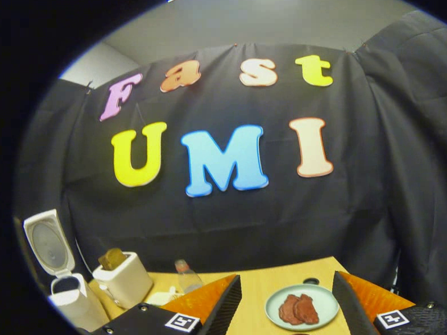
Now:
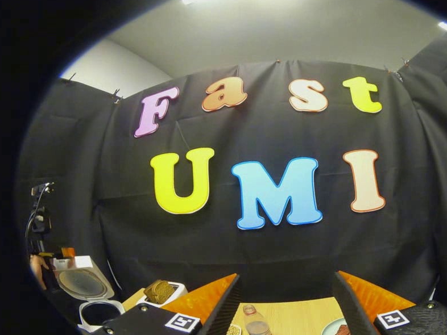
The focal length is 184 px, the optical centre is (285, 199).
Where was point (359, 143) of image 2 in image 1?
[307, 112]
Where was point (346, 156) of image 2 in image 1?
[292, 123]
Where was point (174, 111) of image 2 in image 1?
[135, 94]
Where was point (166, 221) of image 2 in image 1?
[124, 196]
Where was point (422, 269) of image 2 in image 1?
[381, 239]
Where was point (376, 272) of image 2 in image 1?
[329, 241]
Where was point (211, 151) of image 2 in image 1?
[164, 125]
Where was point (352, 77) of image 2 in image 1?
[305, 56]
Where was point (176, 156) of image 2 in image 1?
[133, 132]
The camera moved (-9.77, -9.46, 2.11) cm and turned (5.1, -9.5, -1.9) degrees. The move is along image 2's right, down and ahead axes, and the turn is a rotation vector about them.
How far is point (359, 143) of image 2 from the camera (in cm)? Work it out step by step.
Same point in image 1: (307, 112)
Lens distortion: too large to triangulate
Estimated depth: about 75.4 cm
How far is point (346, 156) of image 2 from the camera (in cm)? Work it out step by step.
Same point in image 1: (292, 123)
Lens distortion: too large to triangulate
Estimated depth: about 74.5 cm
